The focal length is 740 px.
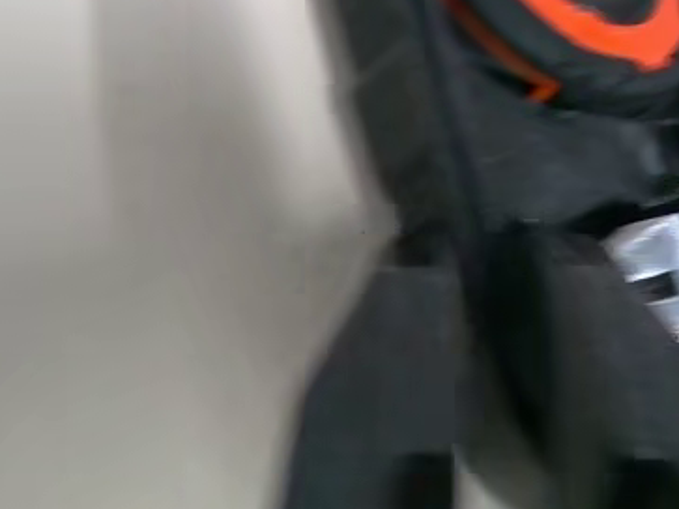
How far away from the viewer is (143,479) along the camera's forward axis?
0.099m

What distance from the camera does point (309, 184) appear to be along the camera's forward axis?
12.0 cm

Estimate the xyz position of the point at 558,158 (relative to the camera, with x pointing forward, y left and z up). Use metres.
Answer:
(0.105, -0.032, 0.014)

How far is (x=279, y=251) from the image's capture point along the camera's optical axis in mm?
114

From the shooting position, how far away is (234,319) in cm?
10.9

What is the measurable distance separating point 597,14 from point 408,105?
0.114 feet

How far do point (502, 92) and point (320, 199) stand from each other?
0.033 m

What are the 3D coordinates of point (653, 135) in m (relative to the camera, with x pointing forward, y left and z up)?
(0.114, -0.050, 0.019)

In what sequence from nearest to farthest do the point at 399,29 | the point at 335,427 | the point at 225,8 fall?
the point at 335,427 → the point at 399,29 → the point at 225,8

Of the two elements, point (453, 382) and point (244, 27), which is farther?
point (244, 27)

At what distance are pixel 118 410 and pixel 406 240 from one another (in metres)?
0.043

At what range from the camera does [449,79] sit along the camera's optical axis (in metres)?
0.096

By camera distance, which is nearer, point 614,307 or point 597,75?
point 614,307

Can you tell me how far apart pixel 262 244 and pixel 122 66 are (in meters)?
0.034

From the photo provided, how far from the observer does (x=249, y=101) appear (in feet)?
0.393

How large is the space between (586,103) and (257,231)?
0.053m

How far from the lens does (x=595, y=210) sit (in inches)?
4.14

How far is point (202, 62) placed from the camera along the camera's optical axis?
0.390 ft

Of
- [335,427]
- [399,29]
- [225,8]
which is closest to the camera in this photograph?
[335,427]

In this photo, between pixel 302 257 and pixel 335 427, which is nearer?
pixel 335 427

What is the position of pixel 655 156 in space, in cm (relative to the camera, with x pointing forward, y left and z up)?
(11.2, -5.0, 1.5)

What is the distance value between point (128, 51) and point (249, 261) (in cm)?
3.7

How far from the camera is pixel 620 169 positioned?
10.8 cm
